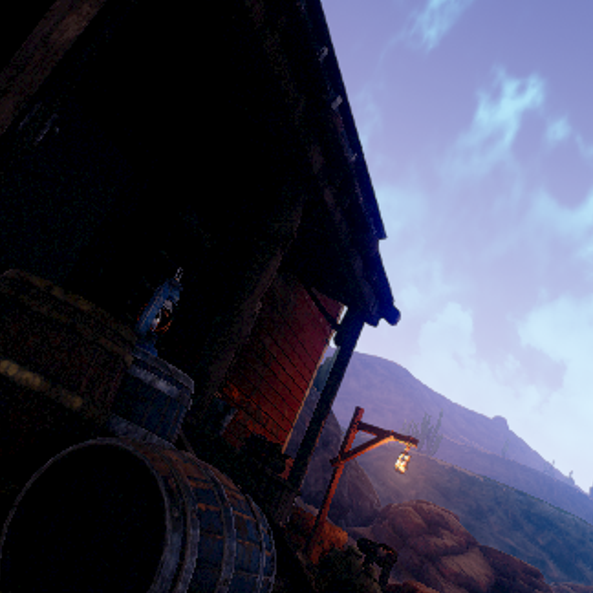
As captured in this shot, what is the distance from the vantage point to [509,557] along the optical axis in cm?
2691

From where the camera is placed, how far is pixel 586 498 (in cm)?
8191

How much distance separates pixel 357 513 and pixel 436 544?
27.4 ft

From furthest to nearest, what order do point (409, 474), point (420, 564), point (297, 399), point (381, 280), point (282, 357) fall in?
point (409, 474), point (420, 564), point (297, 399), point (282, 357), point (381, 280)

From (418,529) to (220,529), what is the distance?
28.0 meters

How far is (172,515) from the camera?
1824 mm

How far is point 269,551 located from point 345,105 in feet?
28.8

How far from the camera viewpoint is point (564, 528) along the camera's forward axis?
5903cm

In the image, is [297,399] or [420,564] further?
[420,564]

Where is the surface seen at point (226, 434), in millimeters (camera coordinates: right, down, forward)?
(-1153, 2200, 9760)

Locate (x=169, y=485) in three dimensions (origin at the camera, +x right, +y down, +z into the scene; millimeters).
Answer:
(-397, 579, 1877)

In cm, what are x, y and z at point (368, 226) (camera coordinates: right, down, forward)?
(80, -80, 649)

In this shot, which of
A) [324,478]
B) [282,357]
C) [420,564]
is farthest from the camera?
[324,478]

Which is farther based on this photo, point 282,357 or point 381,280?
point 282,357

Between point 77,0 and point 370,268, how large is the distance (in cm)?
525

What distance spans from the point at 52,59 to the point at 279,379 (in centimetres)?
872

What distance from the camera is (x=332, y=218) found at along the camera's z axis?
239 inches

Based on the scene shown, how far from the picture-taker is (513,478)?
266 feet

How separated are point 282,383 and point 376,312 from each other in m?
3.60

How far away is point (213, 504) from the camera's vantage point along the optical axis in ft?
6.78

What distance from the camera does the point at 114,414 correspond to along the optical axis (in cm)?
260

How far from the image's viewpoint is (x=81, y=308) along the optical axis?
221 cm

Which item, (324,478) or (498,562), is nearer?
(498,562)
